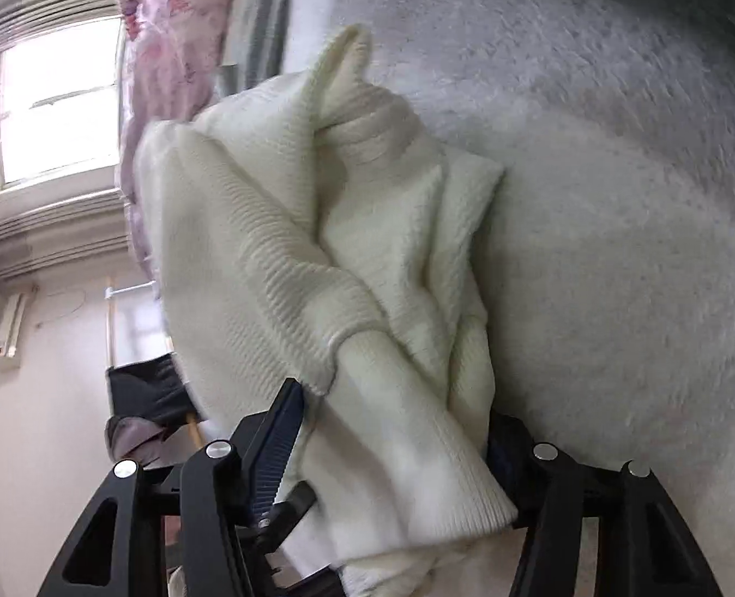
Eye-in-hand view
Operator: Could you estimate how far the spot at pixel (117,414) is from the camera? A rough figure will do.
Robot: 151 cm
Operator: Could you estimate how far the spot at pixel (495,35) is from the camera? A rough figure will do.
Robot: 8 cm
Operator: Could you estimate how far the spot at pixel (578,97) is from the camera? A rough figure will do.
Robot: 7 cm
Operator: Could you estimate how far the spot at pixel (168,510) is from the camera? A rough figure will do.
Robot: 6 cm
